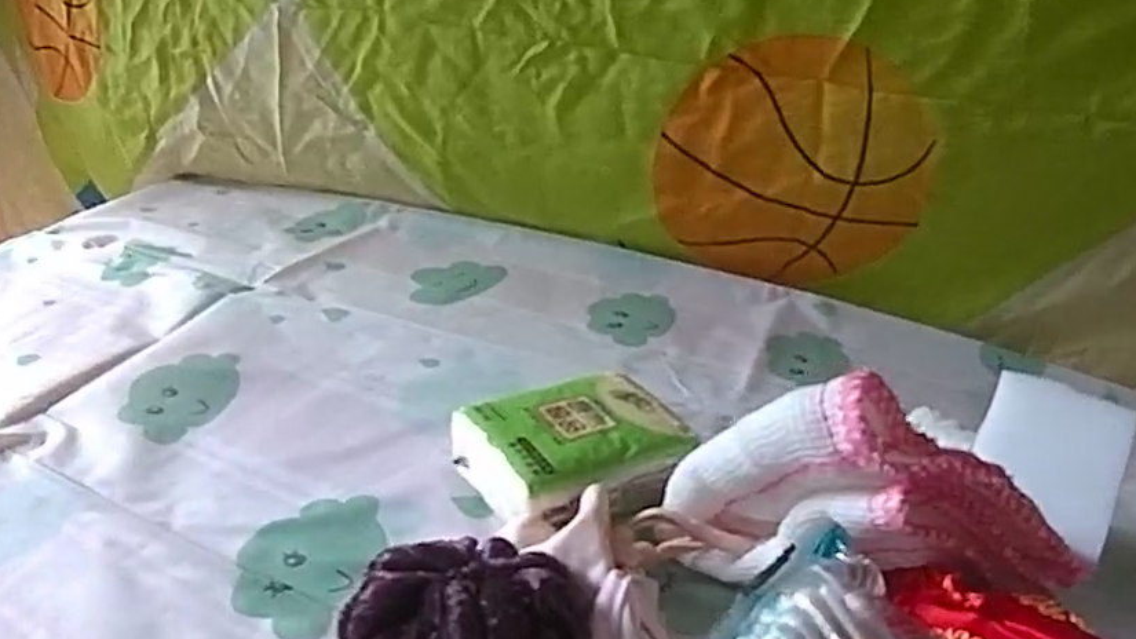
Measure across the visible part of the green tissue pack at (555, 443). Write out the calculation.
Actual size ≈ 7.3 cm
Opposite edges: (462, 476), (666, 404)
Size in the image = √((666 - 462)² + (476 - 404)²) = 216 px
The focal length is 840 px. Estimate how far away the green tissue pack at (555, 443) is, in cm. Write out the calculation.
Distance = focal length · actual size / size in the image = 840 · 7.3 / 216 = 28.4 cm
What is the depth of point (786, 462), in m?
0.213
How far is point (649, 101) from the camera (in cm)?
42.0
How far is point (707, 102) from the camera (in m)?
0.412
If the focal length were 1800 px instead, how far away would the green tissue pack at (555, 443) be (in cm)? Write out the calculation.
Distance = focal length · actual size / size in the image = 1800 · 7.3 / 216 = 60.8 cm
